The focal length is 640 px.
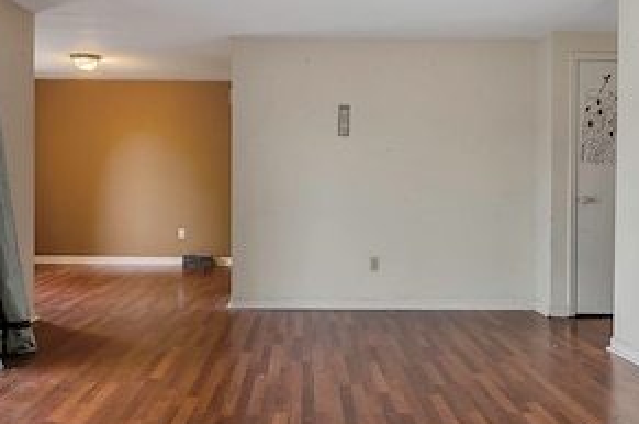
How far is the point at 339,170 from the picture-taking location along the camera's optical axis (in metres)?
5.61

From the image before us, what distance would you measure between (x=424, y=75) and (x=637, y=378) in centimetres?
297

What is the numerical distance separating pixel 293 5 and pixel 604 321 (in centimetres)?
346

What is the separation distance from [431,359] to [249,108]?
2.65m

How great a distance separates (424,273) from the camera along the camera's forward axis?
18.7ft

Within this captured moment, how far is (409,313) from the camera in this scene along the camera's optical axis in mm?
5572

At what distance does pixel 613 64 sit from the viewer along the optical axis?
5.30 m

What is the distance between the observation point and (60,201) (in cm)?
808

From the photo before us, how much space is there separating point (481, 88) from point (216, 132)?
12.2ft

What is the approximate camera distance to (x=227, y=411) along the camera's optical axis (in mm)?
3109

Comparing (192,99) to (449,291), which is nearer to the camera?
(449,291)

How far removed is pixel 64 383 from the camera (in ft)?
11.5

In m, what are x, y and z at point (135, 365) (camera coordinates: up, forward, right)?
(-0.91, 3.87, -1.11)

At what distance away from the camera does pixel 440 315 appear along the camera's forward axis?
5498 millimetres

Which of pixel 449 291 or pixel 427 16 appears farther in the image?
pixel 449 291

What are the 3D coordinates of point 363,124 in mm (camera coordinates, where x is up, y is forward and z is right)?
(776, 5605, 376)

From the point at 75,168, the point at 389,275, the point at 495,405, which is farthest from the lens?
the point at 75,168

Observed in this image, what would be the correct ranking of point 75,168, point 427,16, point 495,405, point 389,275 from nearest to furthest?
1. point 495,405
2. point 427,16
3. point 389,275
4. point 75,168

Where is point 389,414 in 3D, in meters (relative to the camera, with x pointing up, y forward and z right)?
(-0.95, 3.12, 0.33)

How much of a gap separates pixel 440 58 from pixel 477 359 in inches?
107

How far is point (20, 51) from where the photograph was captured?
4.64 meters

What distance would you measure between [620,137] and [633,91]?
317 mm

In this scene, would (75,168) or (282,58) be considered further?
(75,168)
